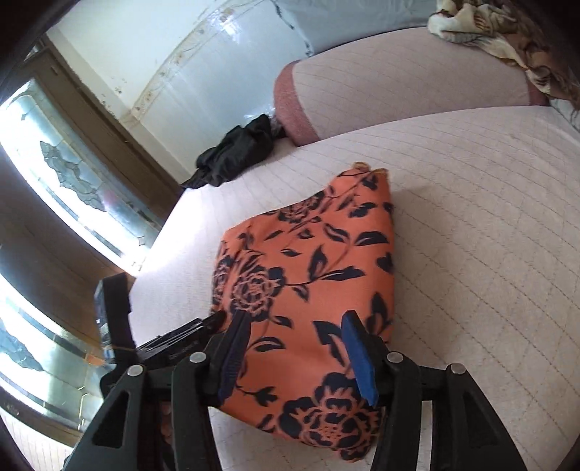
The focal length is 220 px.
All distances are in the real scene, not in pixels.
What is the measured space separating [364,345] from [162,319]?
17.28 inches

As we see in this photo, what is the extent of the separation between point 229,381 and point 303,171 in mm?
424

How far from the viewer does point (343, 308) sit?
0.544 ft

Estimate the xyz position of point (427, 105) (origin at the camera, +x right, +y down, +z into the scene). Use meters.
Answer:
(0.285, -0.324, 0.343)

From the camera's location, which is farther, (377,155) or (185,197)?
(185,197)

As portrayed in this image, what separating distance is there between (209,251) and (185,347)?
265 millimetres

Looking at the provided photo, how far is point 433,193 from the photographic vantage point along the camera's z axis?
0.238m

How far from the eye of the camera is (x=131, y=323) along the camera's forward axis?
0.472 metres

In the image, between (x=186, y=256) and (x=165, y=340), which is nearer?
(x=165, y=340)

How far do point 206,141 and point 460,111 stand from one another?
1.114m

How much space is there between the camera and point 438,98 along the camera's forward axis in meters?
0.317

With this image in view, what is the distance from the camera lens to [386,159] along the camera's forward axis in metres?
0.323

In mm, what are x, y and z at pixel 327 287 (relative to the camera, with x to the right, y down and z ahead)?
(26, 27, 187)

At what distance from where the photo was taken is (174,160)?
1075mm

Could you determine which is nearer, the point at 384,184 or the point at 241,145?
the point at 384,184

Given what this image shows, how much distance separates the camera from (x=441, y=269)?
185 millimetres

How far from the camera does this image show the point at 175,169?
1.085m
